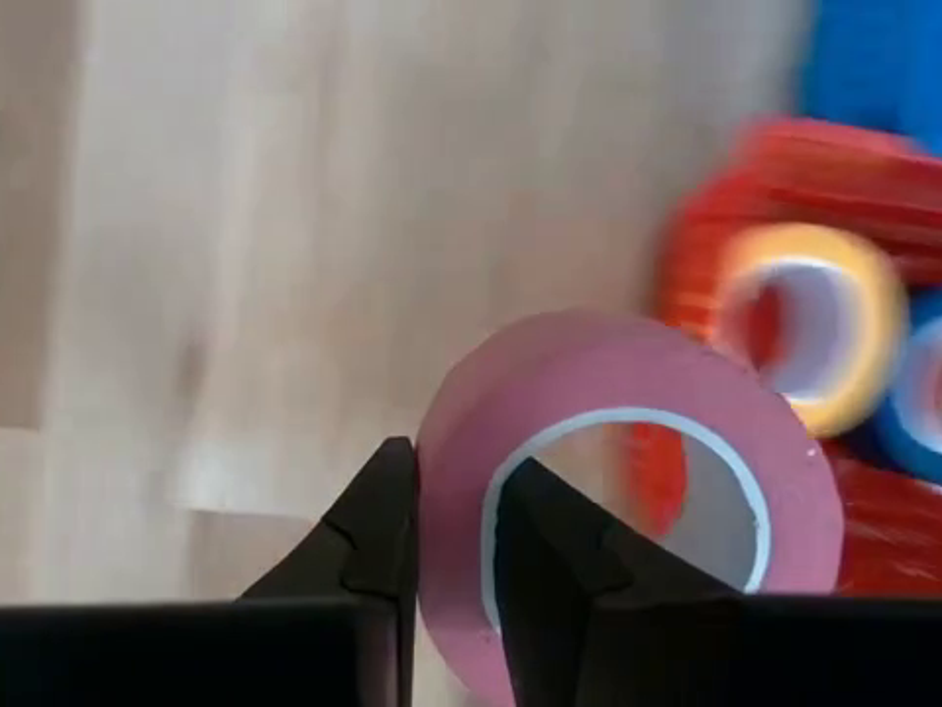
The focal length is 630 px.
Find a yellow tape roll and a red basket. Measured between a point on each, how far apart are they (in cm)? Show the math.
Yellow tape roll: pixel (829, 271), depth ≈ 17.9 cm
Red basket: pixel (817, 173), depth ≈ 16.3 cm
Difference in the image plane ≈ 2.8 cm
Depth difference = 17.9 - 16.3 = 1.6 cm
Distance = sqrt(difference in the image plane^2 + depth difference^2) = sqrt(2.8^2 + 1.6^2) = 3.2 cm
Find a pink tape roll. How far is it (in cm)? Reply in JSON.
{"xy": [575, 370], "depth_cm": 9.3}
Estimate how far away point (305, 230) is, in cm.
18.9
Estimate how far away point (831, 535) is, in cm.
10.1
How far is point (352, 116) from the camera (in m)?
0.188
